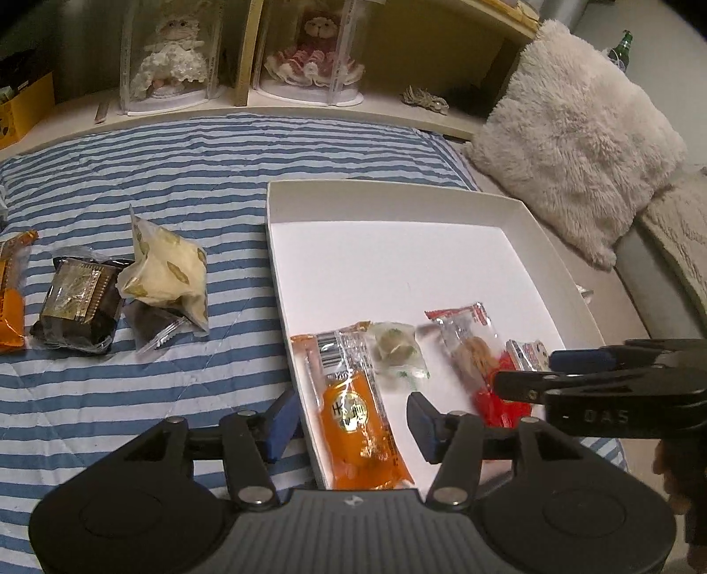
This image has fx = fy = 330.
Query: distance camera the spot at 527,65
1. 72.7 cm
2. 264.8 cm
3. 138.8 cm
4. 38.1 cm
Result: 4. 38.1 cm
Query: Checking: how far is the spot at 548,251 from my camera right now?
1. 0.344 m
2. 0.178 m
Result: 1. 0.344 m
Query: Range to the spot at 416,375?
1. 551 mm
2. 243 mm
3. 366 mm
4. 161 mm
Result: 2. 243 mm
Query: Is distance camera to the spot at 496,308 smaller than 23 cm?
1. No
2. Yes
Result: 1. No
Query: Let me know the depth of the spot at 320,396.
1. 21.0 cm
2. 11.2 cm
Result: 1. 21.0 cm
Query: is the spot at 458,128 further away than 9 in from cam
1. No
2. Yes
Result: 2. Yes
